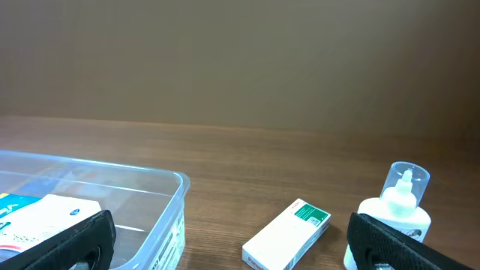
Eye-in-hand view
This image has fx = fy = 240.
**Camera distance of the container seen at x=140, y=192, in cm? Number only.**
30.5

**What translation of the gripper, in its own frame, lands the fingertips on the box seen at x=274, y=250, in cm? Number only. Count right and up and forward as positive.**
4.0, -16.1, 12.2

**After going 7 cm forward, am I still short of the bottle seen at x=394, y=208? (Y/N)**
Y.

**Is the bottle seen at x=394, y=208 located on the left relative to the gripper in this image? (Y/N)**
N.

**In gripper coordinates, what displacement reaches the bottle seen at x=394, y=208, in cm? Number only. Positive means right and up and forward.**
14.3, -8.3, 10.3

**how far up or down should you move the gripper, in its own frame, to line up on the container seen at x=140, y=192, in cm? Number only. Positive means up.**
-12.2

